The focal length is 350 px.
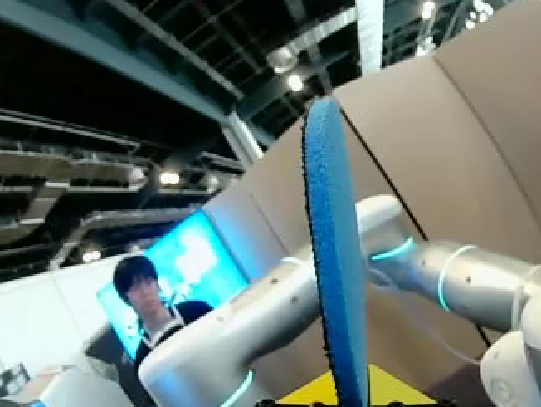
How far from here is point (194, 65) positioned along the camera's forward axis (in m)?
5.673

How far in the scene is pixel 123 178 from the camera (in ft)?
19.257

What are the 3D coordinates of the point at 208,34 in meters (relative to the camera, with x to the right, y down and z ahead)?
(-1.123, -2.684, 5.108)

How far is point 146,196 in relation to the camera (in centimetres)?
627.1

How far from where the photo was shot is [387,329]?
1766mm

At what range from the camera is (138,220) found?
615.7 centimetres

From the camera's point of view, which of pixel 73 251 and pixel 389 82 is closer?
pixel 389 82

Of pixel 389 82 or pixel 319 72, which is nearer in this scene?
pixel 389 82

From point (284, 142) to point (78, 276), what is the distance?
8.351 feet

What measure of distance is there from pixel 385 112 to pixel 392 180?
36.2cm

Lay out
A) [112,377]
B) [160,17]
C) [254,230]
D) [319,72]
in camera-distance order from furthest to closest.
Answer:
[319,72], [160,17], [112,377], [254,230]

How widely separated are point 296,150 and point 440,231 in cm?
87.2

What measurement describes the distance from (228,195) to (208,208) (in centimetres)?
17.0

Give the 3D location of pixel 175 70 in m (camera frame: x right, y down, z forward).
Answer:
(-1.731, -2.261, 5.591)

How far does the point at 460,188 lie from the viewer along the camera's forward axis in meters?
1.594

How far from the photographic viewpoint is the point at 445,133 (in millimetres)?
1651

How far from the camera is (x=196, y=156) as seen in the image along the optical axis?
6.523 meters
